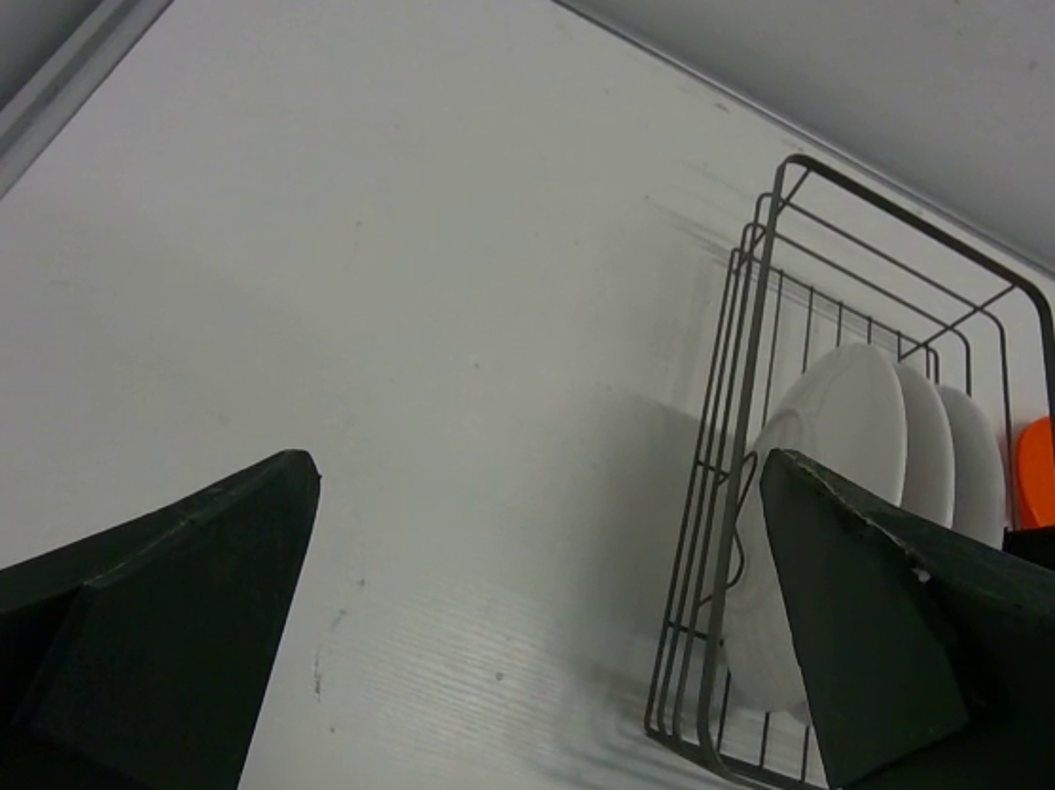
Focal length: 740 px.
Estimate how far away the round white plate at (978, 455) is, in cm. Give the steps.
Actual span ≈ 2.0 cm
Opposite edges: (954, 469), (1001, 464)
Span in pixels = √((1001 - 954)² + (469 - 464)²) = 47 px
Distance = focal length · actual span / span in pixels = 740 · 2.0 / 47 = 31.5 cm
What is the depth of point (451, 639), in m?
0.397
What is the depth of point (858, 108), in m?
0.704
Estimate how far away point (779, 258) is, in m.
0.610
